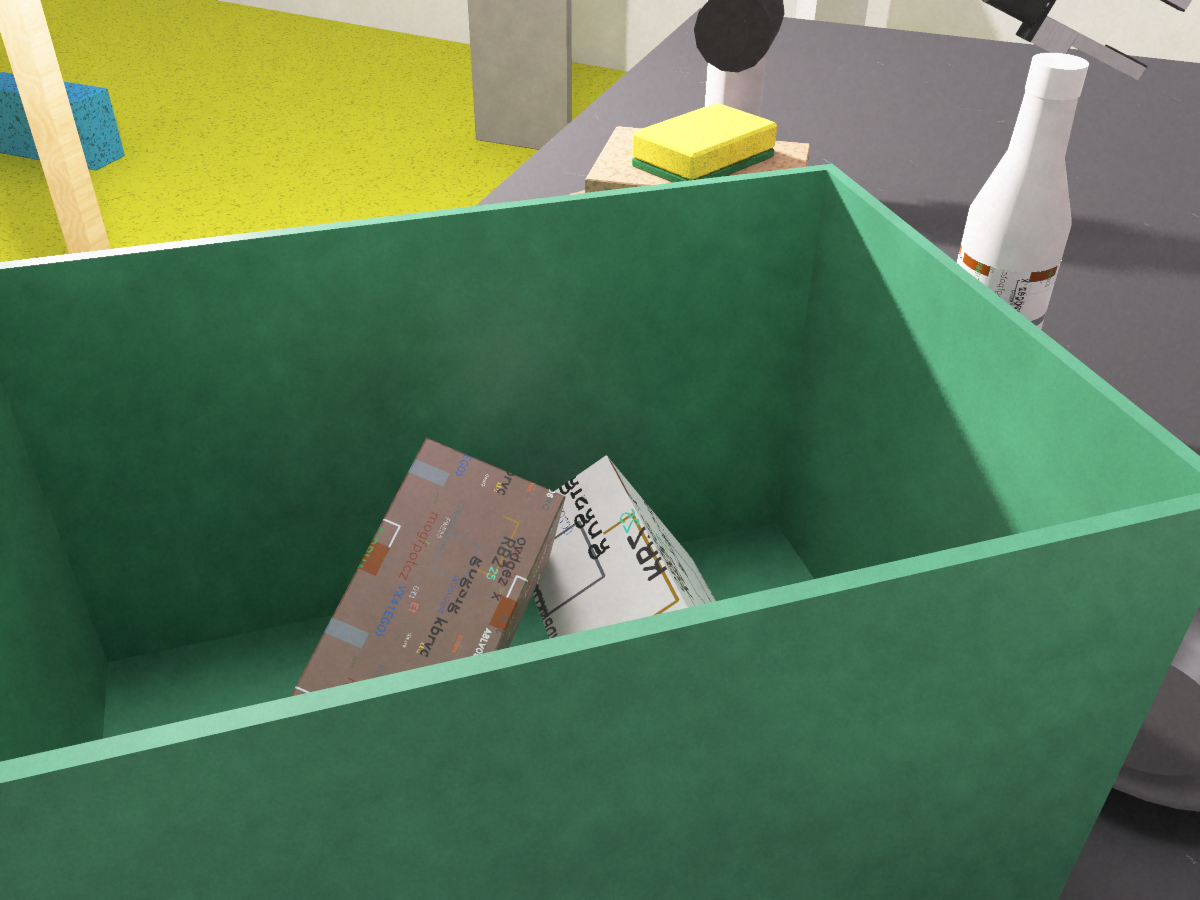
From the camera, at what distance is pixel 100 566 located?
50.9cm

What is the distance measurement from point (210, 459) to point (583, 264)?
19.2 centimetres

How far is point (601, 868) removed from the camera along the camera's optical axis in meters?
0.322

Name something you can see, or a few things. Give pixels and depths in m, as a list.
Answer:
- box (439, 572): 0.401 m

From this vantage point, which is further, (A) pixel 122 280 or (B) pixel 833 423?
(B) pixel 833 423

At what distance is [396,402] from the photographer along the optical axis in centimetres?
50.7

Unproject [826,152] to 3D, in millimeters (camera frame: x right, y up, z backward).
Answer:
(232, 305, -1108)

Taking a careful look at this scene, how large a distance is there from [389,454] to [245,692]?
13.7cm

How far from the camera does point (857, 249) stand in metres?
0.491

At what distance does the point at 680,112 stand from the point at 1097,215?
45.0 cm

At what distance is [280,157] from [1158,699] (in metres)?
3.279

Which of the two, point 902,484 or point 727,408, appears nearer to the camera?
point 902,484

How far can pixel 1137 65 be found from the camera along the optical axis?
854mm

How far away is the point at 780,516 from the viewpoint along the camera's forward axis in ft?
2.057

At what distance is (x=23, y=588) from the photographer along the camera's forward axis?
1.387 ft

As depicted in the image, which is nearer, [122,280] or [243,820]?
[243,820]

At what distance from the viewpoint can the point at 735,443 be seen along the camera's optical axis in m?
0.588

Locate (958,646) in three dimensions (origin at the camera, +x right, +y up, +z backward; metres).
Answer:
(0.103, -0.057, -0.312)
